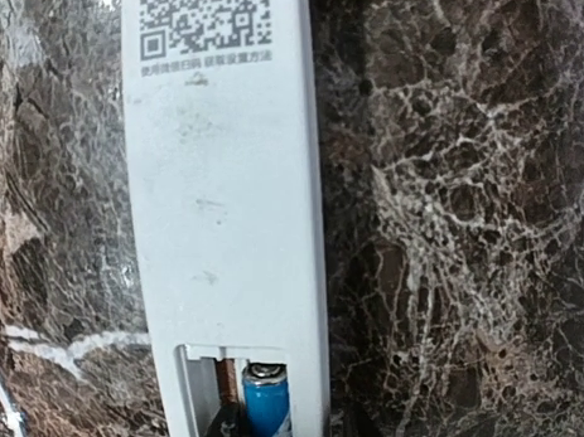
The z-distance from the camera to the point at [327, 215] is 95mm.
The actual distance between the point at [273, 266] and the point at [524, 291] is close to 61mm.
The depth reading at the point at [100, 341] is 110mm.
